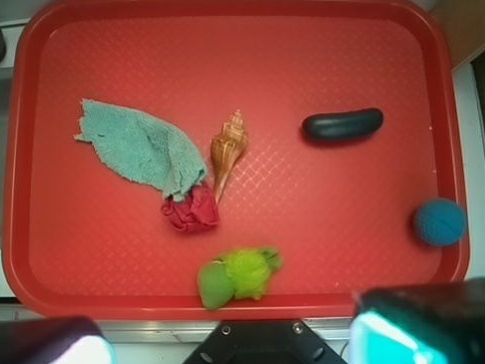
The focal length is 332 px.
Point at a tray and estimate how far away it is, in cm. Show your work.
Position in the image: (231, 16)
Edges: (7, 154), (460, 154)
Apparent size = 460 − 7 = 453 px
Actual size ≈ 40.2 cm
Distance from the camera = focal length × actual size ÷ apparent size = 332 × 40.2 ÷ 453 = 29.5 cm
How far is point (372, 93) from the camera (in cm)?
30.5
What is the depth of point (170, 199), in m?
0.287
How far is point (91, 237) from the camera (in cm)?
28.9
